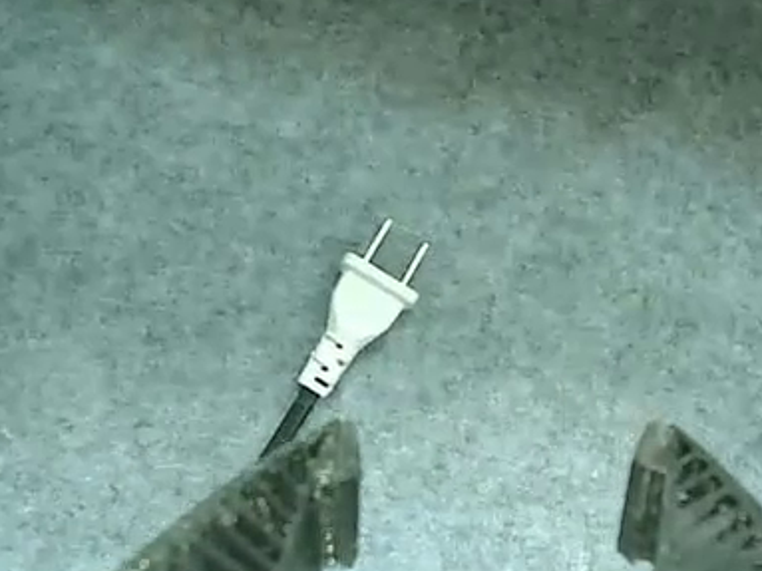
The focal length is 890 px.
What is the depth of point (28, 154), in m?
0.245
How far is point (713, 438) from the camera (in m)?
0.282
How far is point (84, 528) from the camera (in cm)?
23.1
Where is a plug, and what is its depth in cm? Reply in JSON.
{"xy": [369, 297], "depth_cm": 25.0}
